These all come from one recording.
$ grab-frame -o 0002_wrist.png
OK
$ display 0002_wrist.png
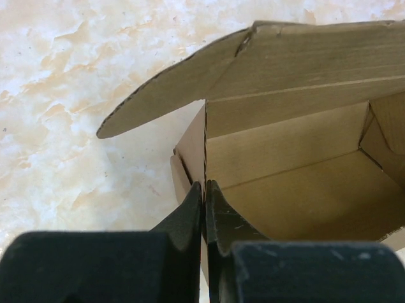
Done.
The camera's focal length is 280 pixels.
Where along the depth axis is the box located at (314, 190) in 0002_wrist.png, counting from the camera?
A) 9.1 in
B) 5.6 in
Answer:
A
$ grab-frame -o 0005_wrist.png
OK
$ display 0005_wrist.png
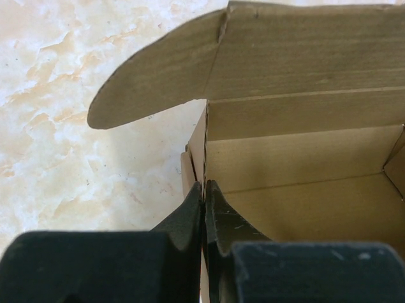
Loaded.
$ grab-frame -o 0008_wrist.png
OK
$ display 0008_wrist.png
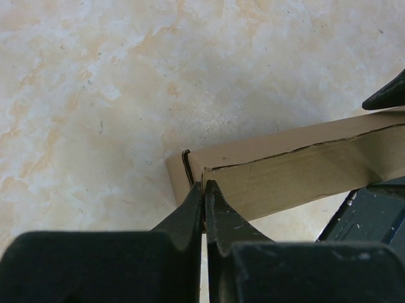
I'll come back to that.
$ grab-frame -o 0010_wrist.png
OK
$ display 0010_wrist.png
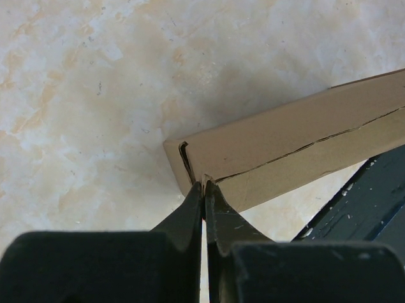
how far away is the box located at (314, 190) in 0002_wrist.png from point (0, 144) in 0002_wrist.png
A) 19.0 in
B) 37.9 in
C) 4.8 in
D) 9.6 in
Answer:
D
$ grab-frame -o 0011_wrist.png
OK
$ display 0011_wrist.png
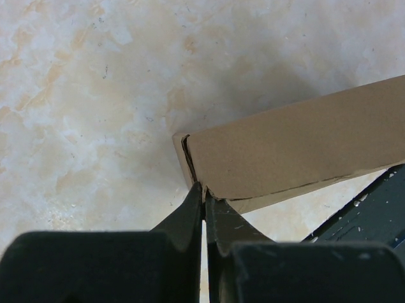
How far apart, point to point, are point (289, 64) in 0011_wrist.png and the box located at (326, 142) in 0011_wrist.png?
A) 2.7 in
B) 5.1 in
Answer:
B
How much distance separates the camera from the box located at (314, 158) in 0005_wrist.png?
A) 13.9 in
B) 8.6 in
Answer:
B
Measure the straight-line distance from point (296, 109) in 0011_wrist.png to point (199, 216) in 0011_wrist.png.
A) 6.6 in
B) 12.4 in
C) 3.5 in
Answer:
C
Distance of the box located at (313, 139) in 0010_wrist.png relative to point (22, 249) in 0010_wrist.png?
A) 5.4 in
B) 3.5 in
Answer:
A
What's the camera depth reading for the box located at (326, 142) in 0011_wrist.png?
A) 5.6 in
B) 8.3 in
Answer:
A
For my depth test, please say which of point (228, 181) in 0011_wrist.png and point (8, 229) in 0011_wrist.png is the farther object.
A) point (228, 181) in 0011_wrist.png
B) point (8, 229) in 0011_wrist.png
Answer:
B
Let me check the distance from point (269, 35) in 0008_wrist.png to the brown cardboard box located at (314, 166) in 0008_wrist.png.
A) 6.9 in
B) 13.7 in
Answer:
A
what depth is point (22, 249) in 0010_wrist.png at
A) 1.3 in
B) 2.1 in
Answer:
A
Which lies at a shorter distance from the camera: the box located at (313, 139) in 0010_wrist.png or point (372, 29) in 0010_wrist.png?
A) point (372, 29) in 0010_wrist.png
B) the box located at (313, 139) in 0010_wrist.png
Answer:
B
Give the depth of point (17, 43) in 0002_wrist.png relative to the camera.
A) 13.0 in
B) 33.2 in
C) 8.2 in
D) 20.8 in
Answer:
C
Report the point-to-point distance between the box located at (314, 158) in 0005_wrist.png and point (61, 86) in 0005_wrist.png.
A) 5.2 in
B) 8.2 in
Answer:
B
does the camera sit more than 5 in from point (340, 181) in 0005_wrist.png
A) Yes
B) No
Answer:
A
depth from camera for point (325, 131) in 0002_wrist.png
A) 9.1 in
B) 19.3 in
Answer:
A
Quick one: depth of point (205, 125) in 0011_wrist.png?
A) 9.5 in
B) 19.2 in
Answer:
A
